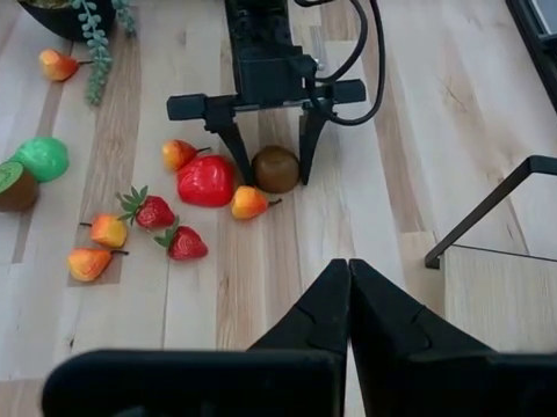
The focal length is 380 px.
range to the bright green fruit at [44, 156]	37.0 cm
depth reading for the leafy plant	42.1 cm
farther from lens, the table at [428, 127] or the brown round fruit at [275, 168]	the table
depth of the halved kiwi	33.3 cm
